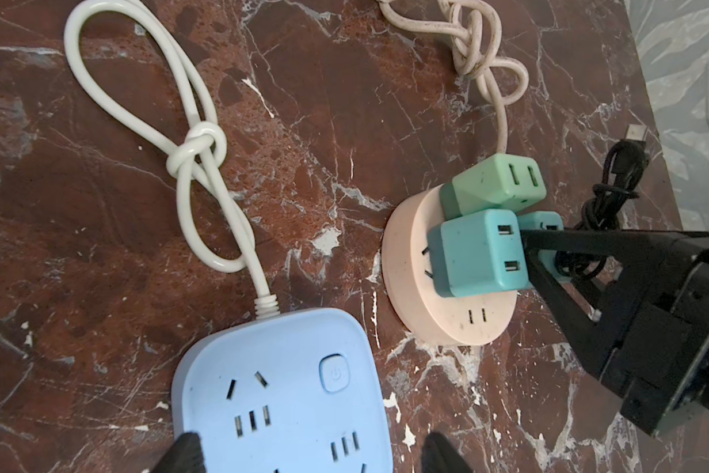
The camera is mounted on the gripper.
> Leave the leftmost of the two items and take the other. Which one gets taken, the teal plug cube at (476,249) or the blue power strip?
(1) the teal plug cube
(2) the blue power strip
(1) the teal plug cube
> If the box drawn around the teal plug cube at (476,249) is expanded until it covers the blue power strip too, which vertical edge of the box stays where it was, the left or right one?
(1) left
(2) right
(2) right
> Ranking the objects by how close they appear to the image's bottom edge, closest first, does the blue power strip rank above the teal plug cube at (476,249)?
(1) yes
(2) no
(1) yes
